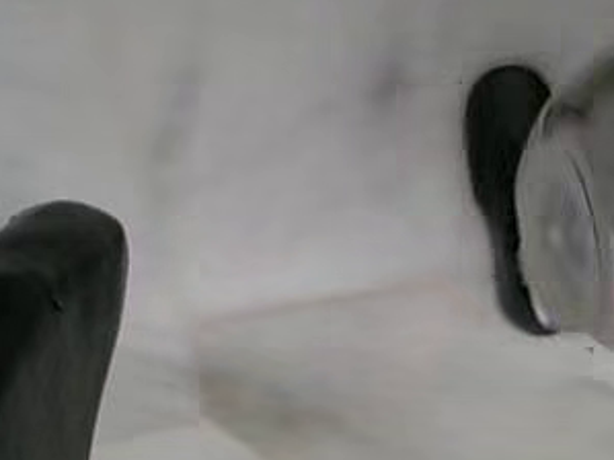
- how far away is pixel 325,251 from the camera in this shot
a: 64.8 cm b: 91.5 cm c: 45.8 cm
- a
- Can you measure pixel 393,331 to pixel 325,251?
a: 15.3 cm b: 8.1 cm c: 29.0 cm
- b
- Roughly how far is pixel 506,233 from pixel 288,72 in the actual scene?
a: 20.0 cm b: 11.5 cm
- a
